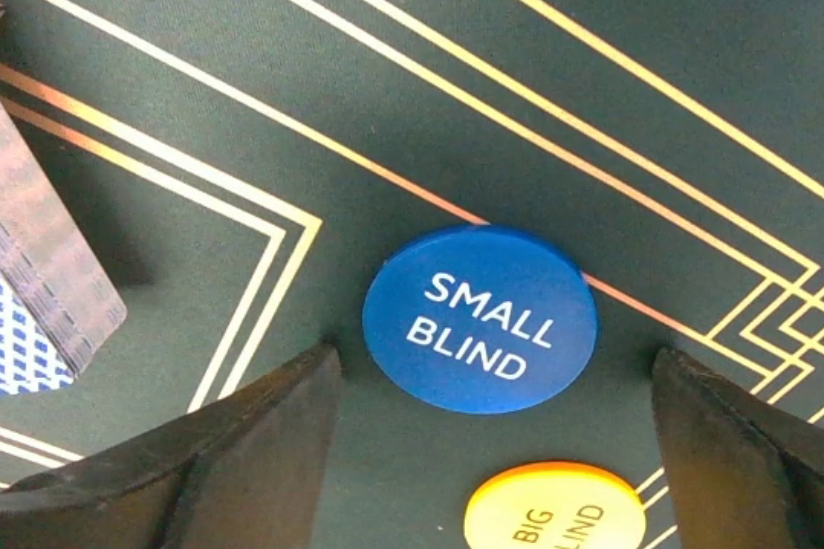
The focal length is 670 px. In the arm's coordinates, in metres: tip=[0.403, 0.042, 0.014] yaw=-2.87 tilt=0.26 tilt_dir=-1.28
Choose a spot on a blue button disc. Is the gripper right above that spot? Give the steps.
Blue button disc: at (477, 306)
Spot straight below the gripper: (493, 357)
Gap right in the picture ~ -0.002 m
Gap up in the picture ~ 0.017 m
Picture right, in the arm's axes = (cos(yaw), sin(yaw)) = (cos(-2.87), sin(-2.87)) = (-0.963, -0.268)
Picture up, in the arm's axes = (-sin(yaw), cos(yaw)) = (0.268, -0.963)
Move = gap right * picture right + gap up * picture up = -0.002 * (-0.963, -0.268) + 0.017 * (0.268, -0.963) = (0.006, -0.016) m
Goal = tip + move = (0.403, 0.042) + (0.006, -0.016) = (0.409, 0.026) m
Length of the move = sqrt(0.006**2 + (-0.016)**2) = 0.017 m
Lined up (within 0.02 m)? 0.017 < 0.02, so yes
